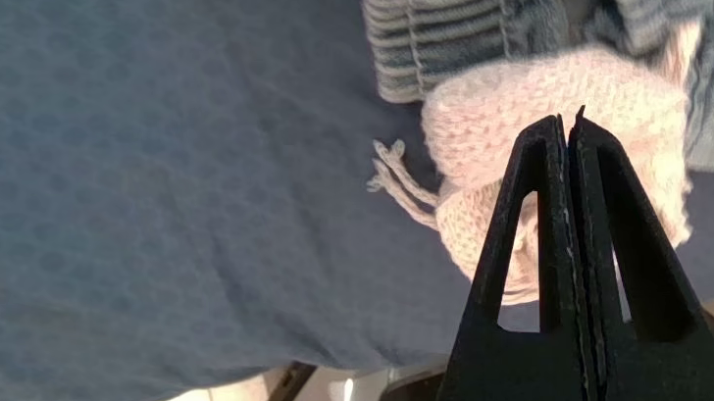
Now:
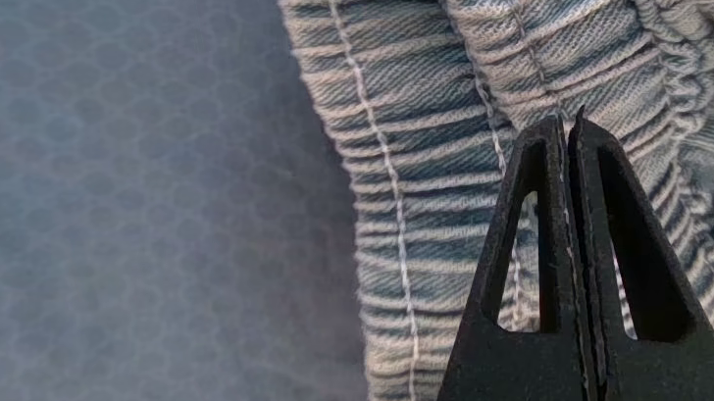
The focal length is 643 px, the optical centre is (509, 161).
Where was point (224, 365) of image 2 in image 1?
[233, 80]
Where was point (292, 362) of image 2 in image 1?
[297, 85]
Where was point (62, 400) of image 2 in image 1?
[89, 98]
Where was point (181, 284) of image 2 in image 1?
out of view
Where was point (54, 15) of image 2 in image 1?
out of view
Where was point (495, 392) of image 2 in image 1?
on the gripper
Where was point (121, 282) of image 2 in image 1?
out of view
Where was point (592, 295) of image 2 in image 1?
on the gripper
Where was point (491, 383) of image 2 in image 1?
on the gripper
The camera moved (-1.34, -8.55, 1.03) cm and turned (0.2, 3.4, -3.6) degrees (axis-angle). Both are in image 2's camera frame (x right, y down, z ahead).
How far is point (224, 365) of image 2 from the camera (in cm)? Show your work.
Same point in image 1: (233, 80)
Lens distortion: small
With the camera's turn undone = (233, 80) rotated by (-0.2, -3.4, 3.6) degrees = (193, 61)
Parallax in y = 61 - 365 = -304 px
Pixels from centre = 61 - 161 = -100 px
Depth = (focal length × move down - pixels from centre × move ahead) / parallax = (643 × (-8.55) - (-100) × 1.03) / (-304) = (-5497.65 - (-103)) / (-304) = -5394.65 / (-304) = 17.7 cm
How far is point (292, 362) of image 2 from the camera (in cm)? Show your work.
Same point in image 1: (297, 85)
Lens distortion: small
With the camera's turn undone = (297, 85) rotated by (-0.2, -3.4, 3.6) degrees = (259, 71)
Parallax in y = 71 - 362 = -291 px
Pixels from centre = 71 - 161 = -90 px
Depth = (focal length × move down - pixels from centre × move ahead) / parallax = (643 × (-8.55) - (-90) × 1.03) / (-291) = (-5497.65 - (-92.7)) / (-291) = -5404.95 / (-291) = 18.6 cm
